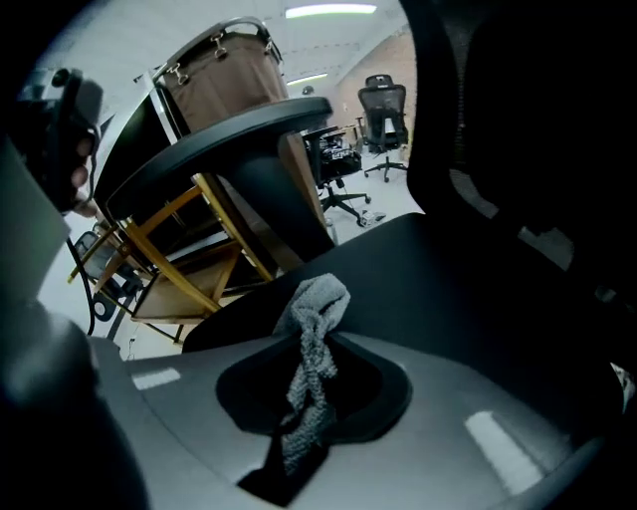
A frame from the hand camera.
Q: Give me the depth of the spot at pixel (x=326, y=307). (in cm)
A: 11.1 centimetres
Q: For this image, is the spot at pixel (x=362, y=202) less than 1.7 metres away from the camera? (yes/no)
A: Yes
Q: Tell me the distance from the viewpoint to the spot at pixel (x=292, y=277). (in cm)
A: 18.2 centimetres
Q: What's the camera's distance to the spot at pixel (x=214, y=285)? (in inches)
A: 13.5 inches
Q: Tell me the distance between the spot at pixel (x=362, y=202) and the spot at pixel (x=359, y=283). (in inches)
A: 50.3 inches
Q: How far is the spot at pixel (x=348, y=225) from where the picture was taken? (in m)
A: 1.142 metres
